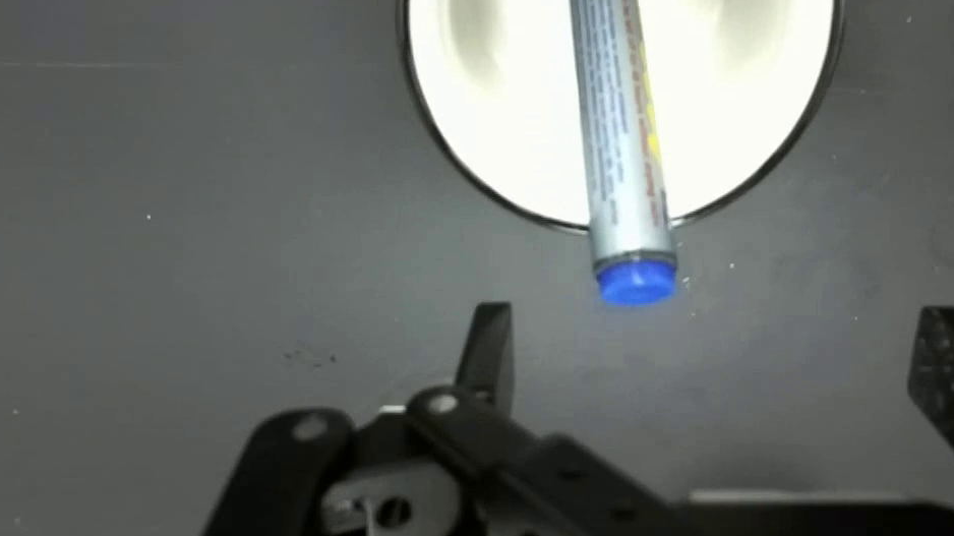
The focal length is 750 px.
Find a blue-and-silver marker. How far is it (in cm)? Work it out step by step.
Pixel: (635, 258)
Edge pixels: (579, 92), (648, 84)
Size in pixels = sqrt((648 - 579)**2 + (92 - 84)**2) = 69 px
True size ~ 1.6 cm
Distance from the camera = focal length * true size / size in pixels = 750 * 1.6 / 69 = 17.4 cm
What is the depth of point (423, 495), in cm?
11.3
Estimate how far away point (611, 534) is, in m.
0.081
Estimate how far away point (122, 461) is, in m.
0.320
